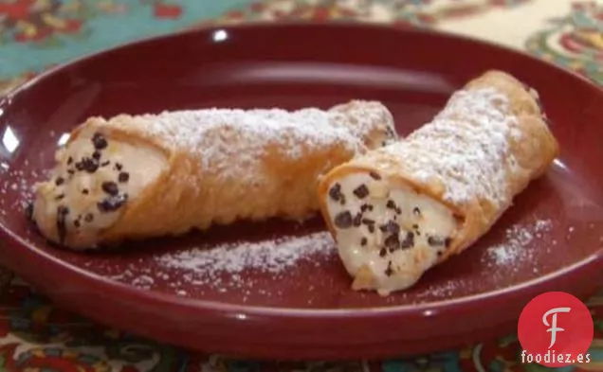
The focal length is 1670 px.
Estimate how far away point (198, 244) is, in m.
0.559
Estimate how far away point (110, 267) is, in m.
0.538
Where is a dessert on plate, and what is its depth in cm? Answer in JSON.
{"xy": [196, 168], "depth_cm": 56.1}
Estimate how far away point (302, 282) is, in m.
0.534
